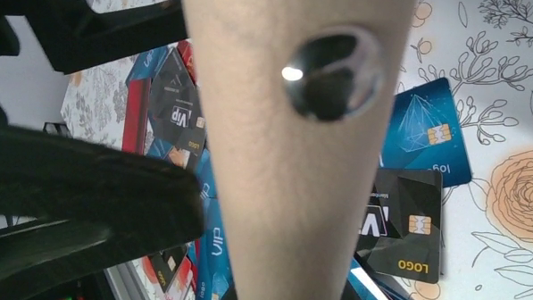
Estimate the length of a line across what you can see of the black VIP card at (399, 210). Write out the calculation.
Real size: about 5.3 cm
Edge pixels: (397, 275), (401, 169)
Apparent size = sqrt((401 - 397)^2 + (275 - 169)^2) = 106 px
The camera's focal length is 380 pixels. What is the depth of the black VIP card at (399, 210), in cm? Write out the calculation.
Depth = focal length * real size / apparent size = 380 * 5.3 / 106 = 19.0 cm
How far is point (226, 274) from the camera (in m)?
0.279
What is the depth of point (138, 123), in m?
0.412
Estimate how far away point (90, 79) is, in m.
0.534
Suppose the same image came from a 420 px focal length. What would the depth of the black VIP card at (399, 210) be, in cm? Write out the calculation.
Depth = focal length * real size / apparent size = 420 * 5.3 / 106 = 21.0 cm
